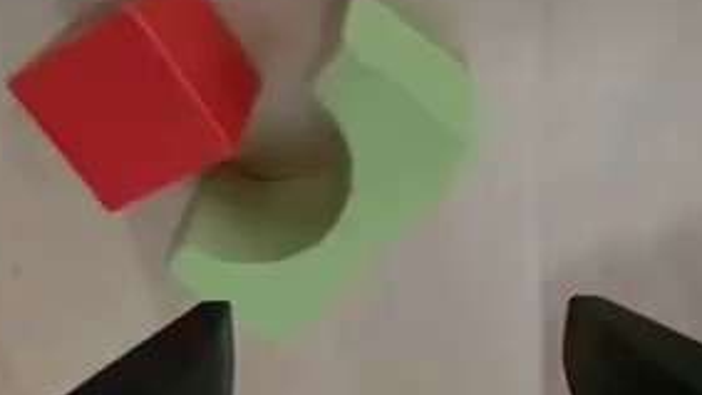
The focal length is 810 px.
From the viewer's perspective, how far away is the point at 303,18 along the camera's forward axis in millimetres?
158

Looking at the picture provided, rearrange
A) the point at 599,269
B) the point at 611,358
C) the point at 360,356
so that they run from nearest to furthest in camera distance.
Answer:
the point at 611,358 → the point at 599,269 → the point at 360,356

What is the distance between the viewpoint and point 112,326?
8.02 inches

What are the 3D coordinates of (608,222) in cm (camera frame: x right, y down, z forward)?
(5.5, 0.5, 17.4)

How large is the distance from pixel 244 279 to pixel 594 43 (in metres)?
0.080

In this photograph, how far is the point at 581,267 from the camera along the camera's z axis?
181 mm

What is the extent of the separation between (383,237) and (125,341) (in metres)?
0.094

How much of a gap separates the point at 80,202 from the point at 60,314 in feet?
0.119

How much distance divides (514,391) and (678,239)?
56mm

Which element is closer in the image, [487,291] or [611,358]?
[611,358]

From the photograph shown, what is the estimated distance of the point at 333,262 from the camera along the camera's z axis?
0.150 metres

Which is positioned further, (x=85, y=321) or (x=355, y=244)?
(x=85, y=321)

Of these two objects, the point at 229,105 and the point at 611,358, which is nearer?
the point at 611,358

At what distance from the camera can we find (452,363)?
199mm

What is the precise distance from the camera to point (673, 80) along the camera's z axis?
6.18 inches

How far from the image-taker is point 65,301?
0.661 ft

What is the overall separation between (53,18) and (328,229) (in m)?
0.073

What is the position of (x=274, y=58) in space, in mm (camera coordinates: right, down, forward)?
(-16, -28, 163)

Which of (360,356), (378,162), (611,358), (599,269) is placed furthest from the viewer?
(360,356)

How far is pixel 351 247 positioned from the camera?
0.148 m

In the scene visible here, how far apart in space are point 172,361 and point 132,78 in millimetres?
66

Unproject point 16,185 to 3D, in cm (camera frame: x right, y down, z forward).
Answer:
(-7.9, -0.3, 18.5)

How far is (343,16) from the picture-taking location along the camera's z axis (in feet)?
0.463
